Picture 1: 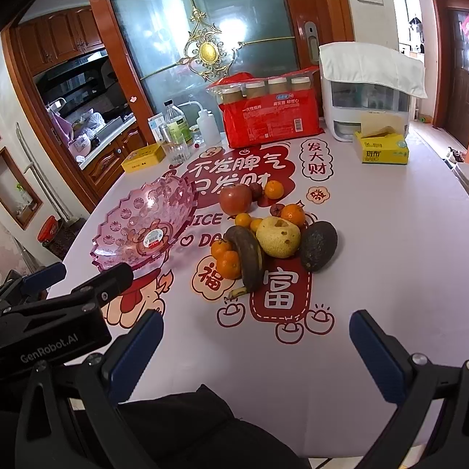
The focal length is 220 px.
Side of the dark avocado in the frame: right.
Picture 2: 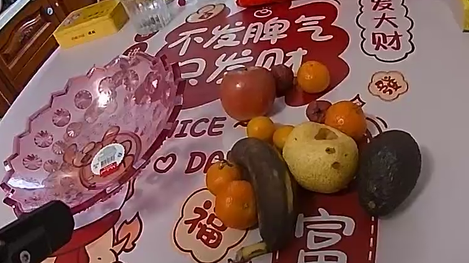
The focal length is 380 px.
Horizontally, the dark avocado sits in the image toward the right.
